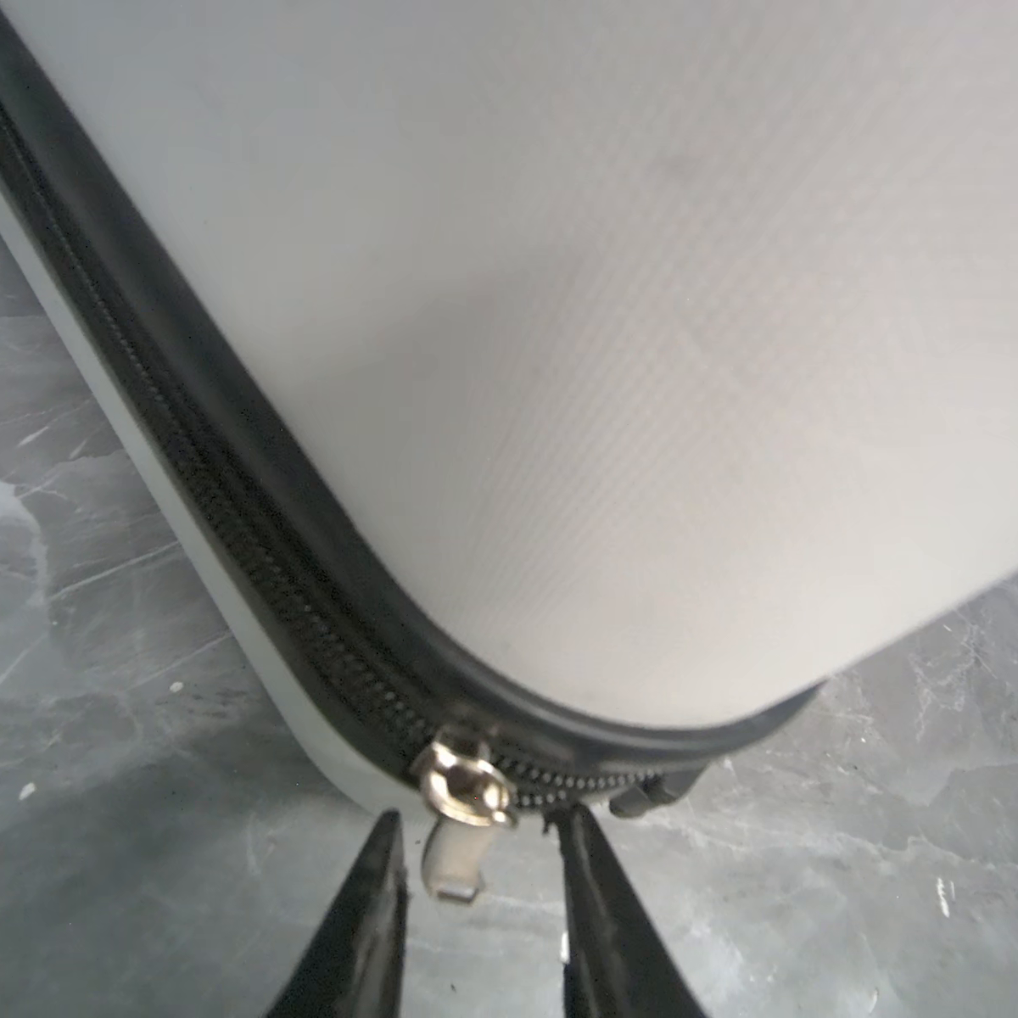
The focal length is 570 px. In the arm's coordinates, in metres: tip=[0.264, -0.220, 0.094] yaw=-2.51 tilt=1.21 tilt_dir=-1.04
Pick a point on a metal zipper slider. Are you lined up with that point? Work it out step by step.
Metal zipper slider: pixel (467, 793)
Going straight down, the gripper lands at: (483, 841)
Error right in the picture ≈ -0.008 m
Error up in the picture ≈ 0.001 m
Picture right, in the arm's axes = (cos(yaw), sin(yaw)) = (cos(-2.51), sin(-2.51)) = (-0.807, -0.590)
Picture up, in the arm's axes = (-sin(yaw), cos(yaw)) = (0.590, -0.807)
Move = error right * picture right + error up * picture up = -0.008 * (-0.807, -0.590) + 0.001 * (0.590, -0.807) = (0.007, 0.004) m
New position = tip + move = (0.264, -0.220) + (0.007, 0.004) = (0.271, -0.216) m
Length of the move = sqrt(0.007^2 + 0.004^2) = 0.008 m
Lined up (within 0.02 m)? 0.008 < 0.02, so yes
